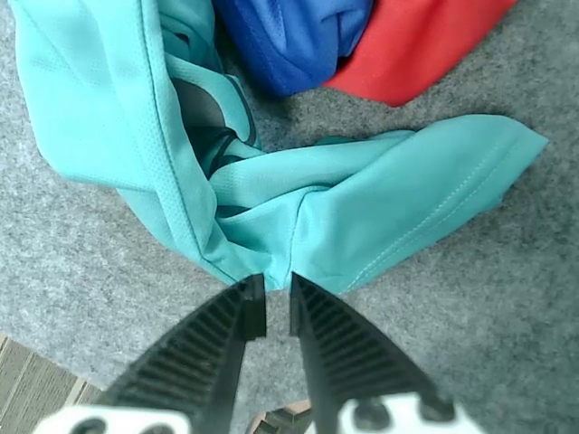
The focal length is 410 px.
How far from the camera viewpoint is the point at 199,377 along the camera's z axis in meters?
0.086

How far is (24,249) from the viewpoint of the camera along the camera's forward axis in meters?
0.239

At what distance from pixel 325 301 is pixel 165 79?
91 millimetres

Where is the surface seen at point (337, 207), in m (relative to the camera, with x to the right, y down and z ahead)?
(0.021, -0.005, 0.172)

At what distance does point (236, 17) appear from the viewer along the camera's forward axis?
176 mm

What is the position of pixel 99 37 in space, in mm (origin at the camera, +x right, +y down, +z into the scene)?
(-68, -65, 146)

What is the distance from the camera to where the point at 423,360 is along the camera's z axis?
0.215m

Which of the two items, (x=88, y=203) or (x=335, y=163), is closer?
(x=335, y=163)

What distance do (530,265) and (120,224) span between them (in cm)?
21.8

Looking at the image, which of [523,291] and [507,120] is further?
[523,291]

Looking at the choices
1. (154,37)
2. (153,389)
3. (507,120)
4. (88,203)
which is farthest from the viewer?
(88,203)

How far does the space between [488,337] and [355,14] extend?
0.170m

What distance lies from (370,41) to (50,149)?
0.438 ft

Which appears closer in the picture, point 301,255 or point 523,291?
point 301,255

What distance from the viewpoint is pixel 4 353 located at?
1066mm

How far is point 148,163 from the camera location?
145mm

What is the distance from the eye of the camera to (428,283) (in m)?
0.210

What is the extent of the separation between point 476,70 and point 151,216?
0.545 feet

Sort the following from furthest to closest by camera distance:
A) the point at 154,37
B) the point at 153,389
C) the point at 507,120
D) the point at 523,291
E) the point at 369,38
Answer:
the point at 523,291 > the point at 507,120 > the point at 369,38 > the point at 154,37 > the point at 153,389

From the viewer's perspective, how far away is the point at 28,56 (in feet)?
0.531

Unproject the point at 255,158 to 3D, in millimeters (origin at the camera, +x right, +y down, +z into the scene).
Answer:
(-14, -26, 176)

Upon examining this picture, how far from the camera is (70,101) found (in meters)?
0.163
